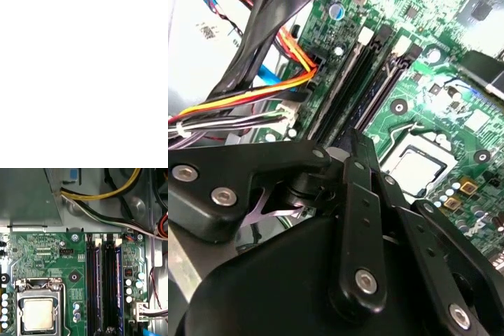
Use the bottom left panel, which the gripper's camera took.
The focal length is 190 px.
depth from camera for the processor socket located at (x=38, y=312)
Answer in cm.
I'd estimate 20.1 centimetres.
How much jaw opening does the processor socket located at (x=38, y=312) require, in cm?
3.3 centimetres, roughly.
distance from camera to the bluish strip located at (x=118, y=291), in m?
The camera is 0.198 metres from the bluish strip located at (x=118, y=291).
